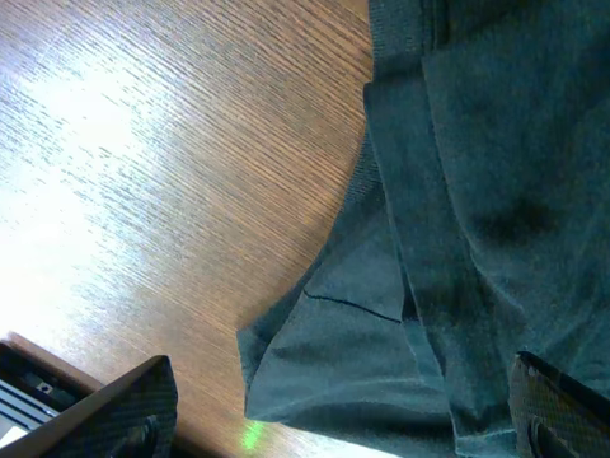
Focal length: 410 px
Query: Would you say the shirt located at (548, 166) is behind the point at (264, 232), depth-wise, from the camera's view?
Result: No.
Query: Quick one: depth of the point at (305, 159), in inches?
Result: 6.4 inches.
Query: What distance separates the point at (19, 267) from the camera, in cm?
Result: 26.1 centimeters.
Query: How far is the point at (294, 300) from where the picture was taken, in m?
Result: 0.202 meters.
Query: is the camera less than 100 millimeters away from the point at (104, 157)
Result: No.
